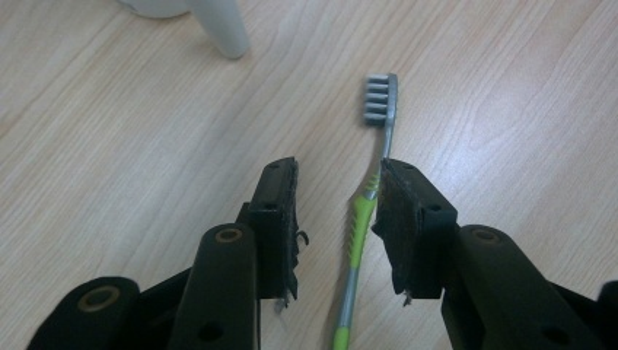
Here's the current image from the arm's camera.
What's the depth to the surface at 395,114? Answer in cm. roughly 17.0 cm
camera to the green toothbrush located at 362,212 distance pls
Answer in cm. roughly 17.0 cm
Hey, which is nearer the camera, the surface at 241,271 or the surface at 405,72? the surface at 241,271
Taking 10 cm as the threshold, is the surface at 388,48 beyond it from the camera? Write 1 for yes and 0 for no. 1
